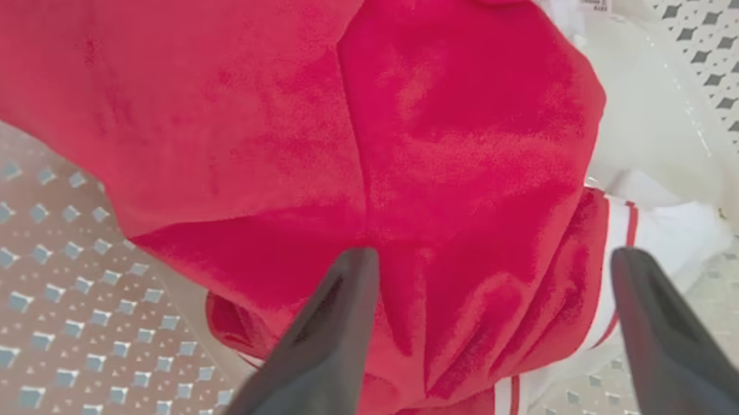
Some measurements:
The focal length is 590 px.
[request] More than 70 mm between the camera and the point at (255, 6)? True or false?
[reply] True.
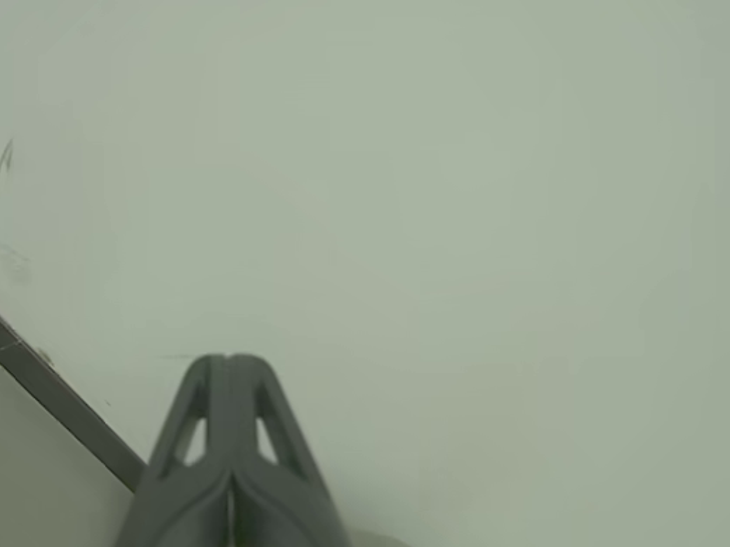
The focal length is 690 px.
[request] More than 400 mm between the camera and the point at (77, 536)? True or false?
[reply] True.
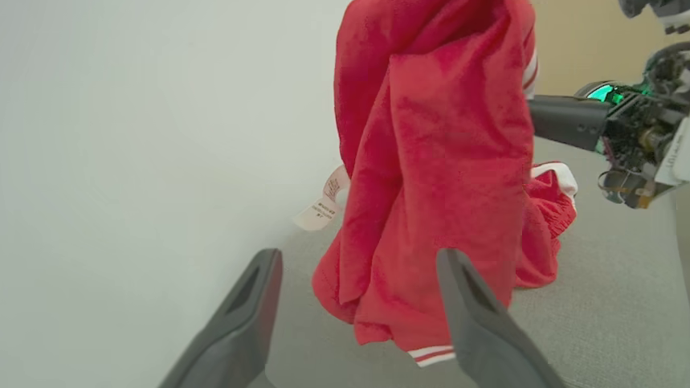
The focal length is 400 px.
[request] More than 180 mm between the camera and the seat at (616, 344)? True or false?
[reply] True.
